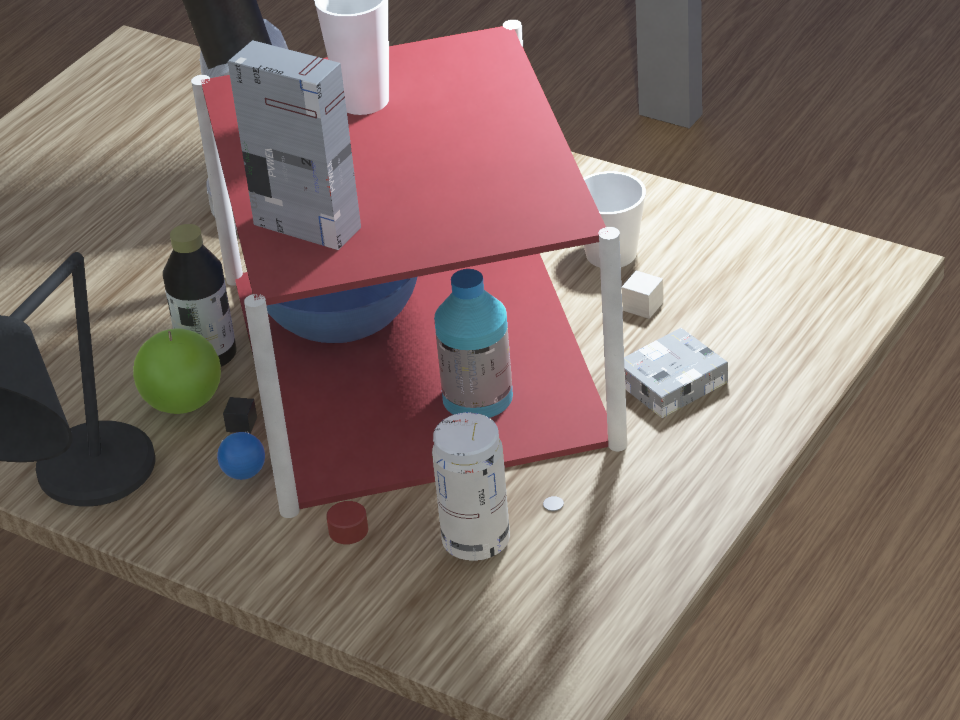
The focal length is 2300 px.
The distance between the lens and the spot at pixel (450,475) is 198 centimeters.
The depth of the bottle near (198,291) is 222 centimeters.
The block near (240,415) has a depth from the camera of 218 centimeters.
